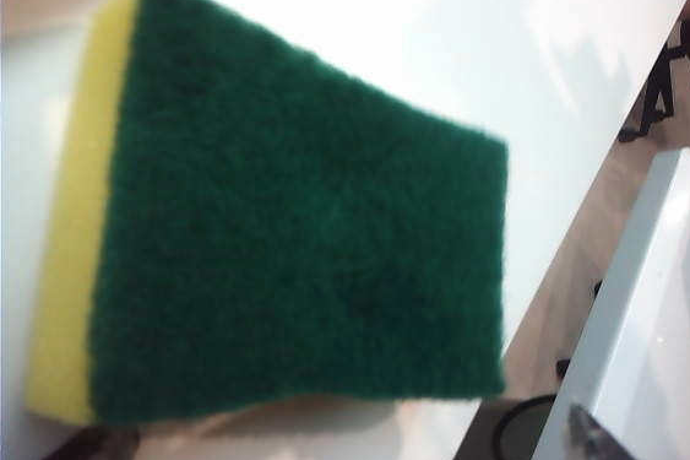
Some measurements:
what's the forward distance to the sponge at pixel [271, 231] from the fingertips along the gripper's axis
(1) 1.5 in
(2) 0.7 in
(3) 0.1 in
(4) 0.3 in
2
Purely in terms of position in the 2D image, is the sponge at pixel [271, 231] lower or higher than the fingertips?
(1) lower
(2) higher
2
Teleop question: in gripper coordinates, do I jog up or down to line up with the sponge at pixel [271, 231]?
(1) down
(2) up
2
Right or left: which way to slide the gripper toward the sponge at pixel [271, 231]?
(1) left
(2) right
1
